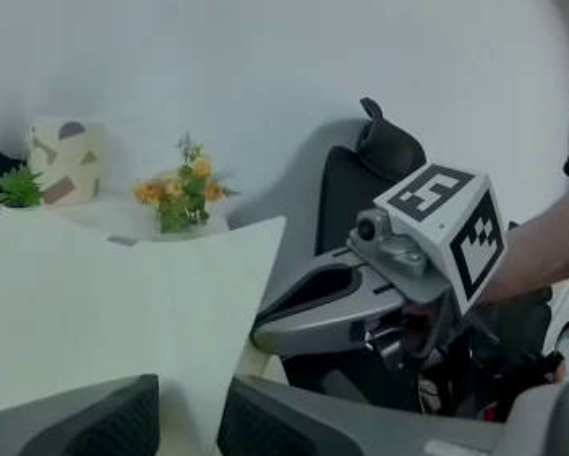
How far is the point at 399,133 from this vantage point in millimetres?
711

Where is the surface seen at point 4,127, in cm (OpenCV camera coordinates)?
(-60.7, -27.1, 30.3)

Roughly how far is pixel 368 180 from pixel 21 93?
89.0 centimetres

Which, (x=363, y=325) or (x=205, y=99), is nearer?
(x=363, y=325)

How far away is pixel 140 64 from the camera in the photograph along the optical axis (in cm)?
48.0

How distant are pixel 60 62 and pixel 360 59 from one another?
81.4 centimetres

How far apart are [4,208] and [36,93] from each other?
418 mm

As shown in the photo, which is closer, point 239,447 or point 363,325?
point 239,447

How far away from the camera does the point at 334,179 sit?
540 mm

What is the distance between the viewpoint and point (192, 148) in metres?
0.467

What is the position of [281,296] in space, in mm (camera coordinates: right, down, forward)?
(-1, 53, 192)

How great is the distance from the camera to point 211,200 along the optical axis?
0.457 meters

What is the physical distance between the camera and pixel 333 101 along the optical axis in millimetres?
701

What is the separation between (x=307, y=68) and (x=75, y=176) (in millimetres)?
647

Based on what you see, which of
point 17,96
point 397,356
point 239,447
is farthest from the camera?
point 17,96

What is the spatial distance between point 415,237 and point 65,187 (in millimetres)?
579

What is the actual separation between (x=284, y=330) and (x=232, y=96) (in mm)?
613

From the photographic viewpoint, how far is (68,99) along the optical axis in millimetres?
424

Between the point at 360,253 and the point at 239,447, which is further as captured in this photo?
the point at 360,253

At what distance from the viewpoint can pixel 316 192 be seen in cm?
77.1

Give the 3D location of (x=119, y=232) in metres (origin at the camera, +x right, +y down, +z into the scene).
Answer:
(-0.288, 0.003, 0.365)

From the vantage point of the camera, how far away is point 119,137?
20.24 inches

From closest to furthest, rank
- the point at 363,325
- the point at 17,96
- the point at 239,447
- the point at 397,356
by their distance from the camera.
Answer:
the point at 239,447
the point at 363,325
the point at 397,356
the point at 17,96
